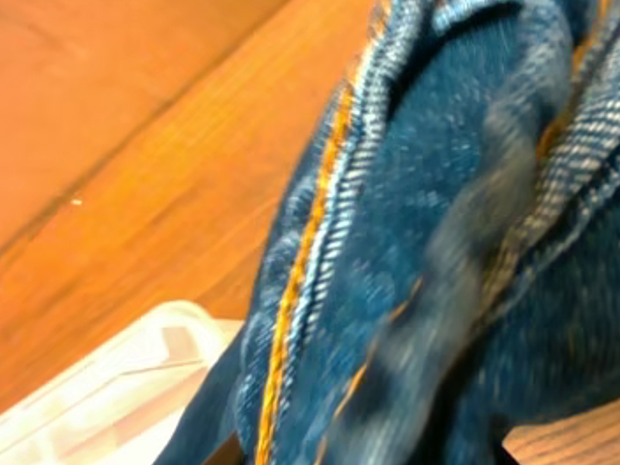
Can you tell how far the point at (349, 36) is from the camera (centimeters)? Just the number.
46.0

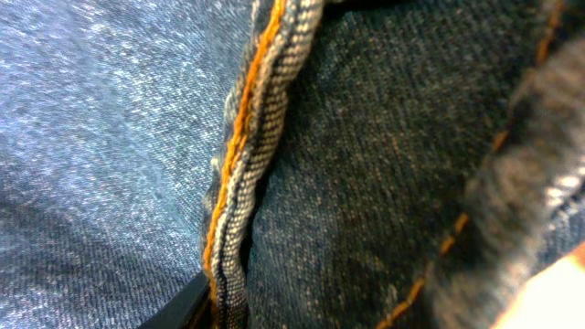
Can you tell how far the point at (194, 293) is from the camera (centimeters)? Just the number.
6.6

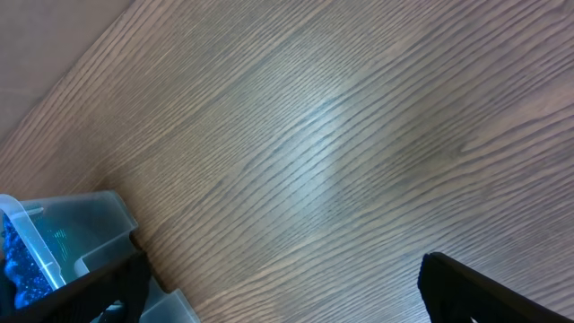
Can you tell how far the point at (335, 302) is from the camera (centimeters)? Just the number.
35.3

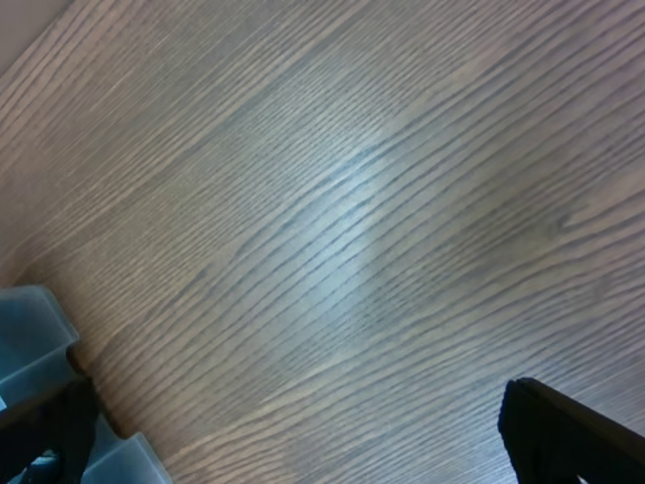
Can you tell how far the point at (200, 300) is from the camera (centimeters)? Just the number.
37.0

